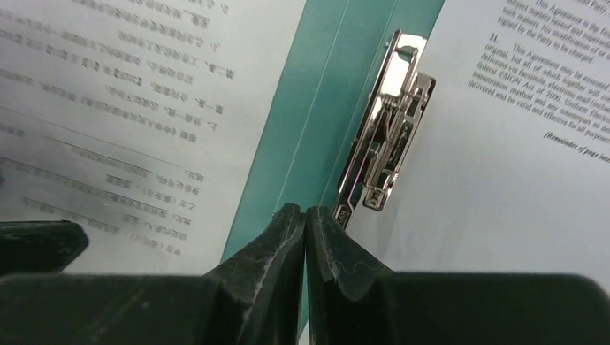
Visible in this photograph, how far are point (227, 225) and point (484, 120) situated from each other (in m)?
0.14

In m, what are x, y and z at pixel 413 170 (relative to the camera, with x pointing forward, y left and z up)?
(0.192, -0.054, 0.001)

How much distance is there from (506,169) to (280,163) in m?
0.11

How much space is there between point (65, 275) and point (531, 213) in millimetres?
215

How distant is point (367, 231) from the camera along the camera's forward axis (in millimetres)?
200

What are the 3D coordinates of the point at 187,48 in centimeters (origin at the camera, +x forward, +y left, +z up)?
(17.7, 5.4, 5.8)

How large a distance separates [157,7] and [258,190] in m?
0.10

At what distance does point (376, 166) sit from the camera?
0.19 metres

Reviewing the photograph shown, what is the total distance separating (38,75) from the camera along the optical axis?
7.12 inches

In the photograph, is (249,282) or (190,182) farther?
(190,182)

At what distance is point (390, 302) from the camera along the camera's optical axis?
3.3 centimetres

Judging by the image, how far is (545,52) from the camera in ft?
0.58

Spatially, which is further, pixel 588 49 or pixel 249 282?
pixel 588 49

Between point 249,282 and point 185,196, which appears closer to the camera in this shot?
point 249,282

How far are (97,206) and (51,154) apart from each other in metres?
0.03

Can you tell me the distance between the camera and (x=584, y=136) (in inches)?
7.37

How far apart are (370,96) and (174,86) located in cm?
9.3

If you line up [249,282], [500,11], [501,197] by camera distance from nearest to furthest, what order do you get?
[249,282]
[500,11]
[501,197]

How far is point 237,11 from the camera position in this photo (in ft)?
0.57

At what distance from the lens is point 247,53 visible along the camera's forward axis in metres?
0.18

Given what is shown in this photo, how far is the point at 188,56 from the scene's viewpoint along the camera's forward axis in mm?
178

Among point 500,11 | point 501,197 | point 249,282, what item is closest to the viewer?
point 249,282

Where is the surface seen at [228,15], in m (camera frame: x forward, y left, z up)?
(0.173, 0.035, 0.071)
